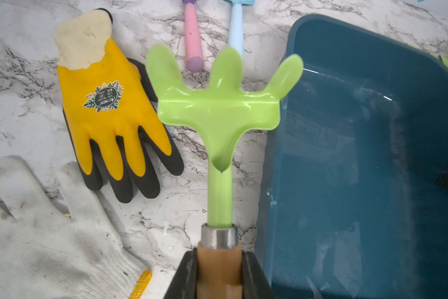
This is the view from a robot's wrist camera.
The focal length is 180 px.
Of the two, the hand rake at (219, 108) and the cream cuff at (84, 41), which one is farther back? cream cuff
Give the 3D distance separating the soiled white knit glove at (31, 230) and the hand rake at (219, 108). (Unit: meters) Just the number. 0.224
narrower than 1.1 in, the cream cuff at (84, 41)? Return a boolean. False
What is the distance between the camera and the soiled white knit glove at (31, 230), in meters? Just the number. 0.175
